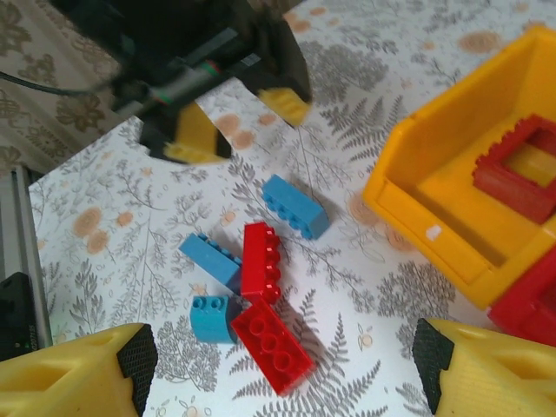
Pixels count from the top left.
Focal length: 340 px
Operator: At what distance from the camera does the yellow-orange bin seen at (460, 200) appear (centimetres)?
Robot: 28.0
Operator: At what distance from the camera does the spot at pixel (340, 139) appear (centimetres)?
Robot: 35.6
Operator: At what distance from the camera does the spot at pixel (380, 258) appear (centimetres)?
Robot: 27.7
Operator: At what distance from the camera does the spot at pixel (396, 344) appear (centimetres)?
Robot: 24.0
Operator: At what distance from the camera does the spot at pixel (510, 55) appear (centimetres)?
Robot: 24.8
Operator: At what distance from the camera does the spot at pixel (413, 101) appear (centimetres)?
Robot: 35.5
